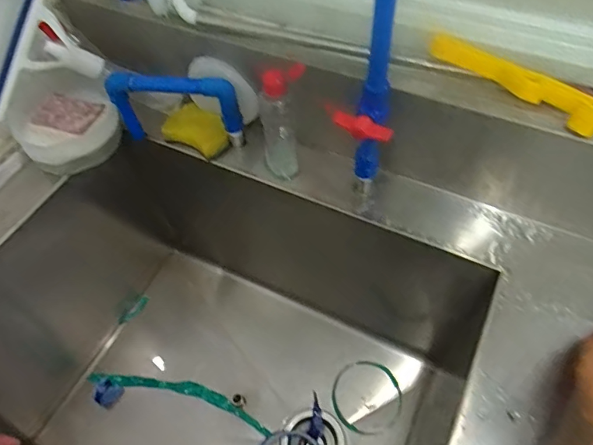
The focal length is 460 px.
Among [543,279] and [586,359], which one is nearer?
[586,359]

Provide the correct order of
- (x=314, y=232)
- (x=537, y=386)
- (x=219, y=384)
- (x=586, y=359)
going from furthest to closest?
(x=314, y=232) > (x=219, y=384) > (x=537, y=386) > (x=586, y=359)

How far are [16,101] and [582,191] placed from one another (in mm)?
749

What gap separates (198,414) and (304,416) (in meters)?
0.202

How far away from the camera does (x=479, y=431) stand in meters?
0.460

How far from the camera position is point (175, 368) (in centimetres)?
95.2

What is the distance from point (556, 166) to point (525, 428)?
0.288 meters

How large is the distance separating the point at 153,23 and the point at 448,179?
0.464 m

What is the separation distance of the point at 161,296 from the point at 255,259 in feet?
0.835

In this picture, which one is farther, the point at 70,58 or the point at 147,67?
the point at 147,67

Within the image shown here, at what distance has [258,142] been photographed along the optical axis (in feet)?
2.317

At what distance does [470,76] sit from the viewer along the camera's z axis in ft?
1.804

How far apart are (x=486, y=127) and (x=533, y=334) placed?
23.9 centimetres

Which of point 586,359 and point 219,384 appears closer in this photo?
point 586,359

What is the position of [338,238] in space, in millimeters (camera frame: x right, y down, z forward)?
(103, 39, 1117)

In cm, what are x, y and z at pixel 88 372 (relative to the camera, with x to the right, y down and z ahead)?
(-40.6, 29.2, 88.9)

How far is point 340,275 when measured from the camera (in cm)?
113.7

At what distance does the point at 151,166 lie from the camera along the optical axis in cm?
89.0

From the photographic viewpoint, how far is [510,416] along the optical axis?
46.4 cm

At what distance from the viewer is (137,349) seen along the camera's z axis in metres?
0.943

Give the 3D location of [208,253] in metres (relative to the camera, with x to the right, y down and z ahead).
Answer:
(-0.213, 0.075, 1.101)

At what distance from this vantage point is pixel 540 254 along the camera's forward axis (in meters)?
0.582

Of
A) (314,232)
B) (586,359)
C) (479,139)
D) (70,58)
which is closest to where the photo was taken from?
(586,359)
